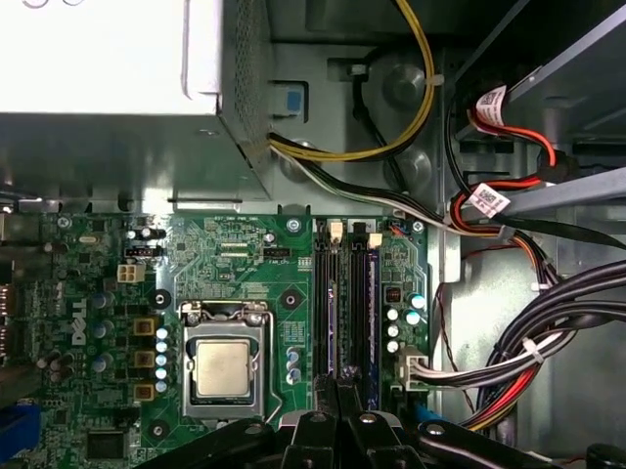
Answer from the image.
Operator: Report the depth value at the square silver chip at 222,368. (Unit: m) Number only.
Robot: 0.217
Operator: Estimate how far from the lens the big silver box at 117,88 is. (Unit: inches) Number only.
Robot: 3.3
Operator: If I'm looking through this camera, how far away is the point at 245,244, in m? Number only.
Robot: 0.225
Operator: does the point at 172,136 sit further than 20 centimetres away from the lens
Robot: No
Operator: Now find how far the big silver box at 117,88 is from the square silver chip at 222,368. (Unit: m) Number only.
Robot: 0.170
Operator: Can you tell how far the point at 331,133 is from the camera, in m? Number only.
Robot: 0.239
